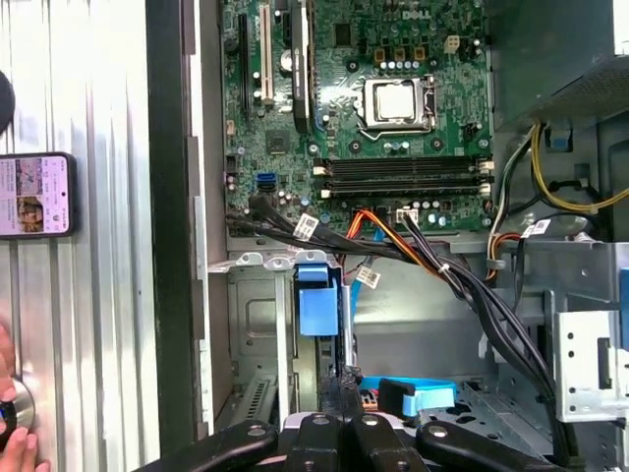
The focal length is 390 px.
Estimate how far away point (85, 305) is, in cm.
37.5
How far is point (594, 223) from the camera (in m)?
0.303
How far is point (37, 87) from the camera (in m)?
0.375
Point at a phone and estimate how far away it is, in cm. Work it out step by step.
Pixel: (34, 195)
Opposite edges: (39, 152), (39, 237)
Apparent span = 237 − 152 = 85 px
Physical span ≈ 8.0 cm
Distance = focal length × physical span ÷ apparent span = 390 × 8.0 ÷ 85 = 36.7 cm
